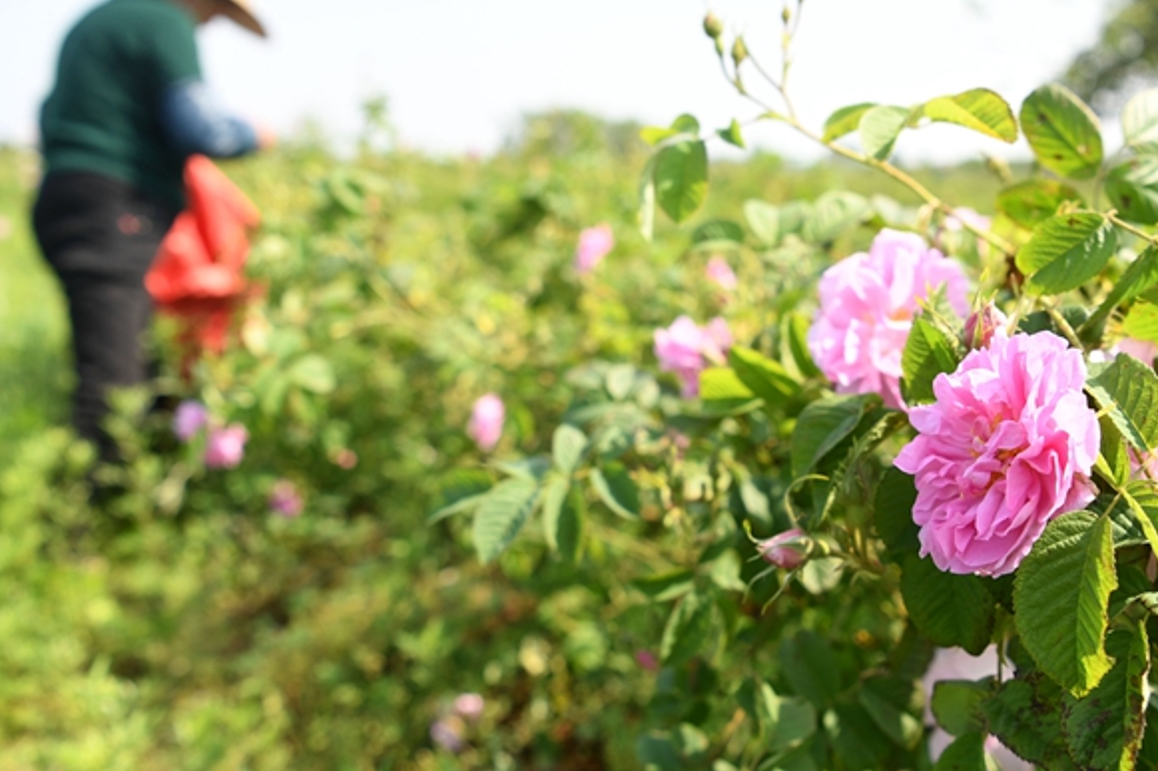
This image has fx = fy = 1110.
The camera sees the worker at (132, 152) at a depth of 3.187 meters.
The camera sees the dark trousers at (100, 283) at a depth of 3.178 meters.
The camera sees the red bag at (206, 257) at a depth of 3.231 meters.
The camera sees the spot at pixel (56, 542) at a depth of 2.813 meters.
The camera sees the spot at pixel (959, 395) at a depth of 1.001 meters.
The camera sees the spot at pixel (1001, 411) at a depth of 1.000 meters.
